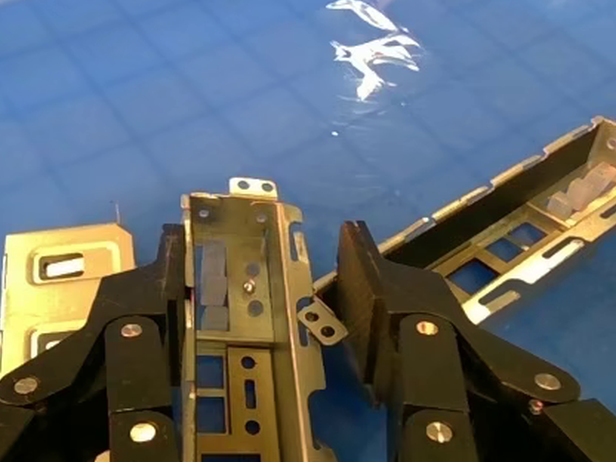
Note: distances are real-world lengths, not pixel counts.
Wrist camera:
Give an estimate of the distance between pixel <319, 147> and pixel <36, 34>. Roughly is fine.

17 cm

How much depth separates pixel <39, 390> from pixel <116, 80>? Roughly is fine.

22 cm

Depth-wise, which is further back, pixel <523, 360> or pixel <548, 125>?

pixel <548, 125>

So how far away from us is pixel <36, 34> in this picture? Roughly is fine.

33 cm

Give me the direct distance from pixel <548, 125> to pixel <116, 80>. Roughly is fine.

22 cm

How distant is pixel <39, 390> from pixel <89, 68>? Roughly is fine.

26 cm

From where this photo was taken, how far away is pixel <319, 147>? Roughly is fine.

31 cm

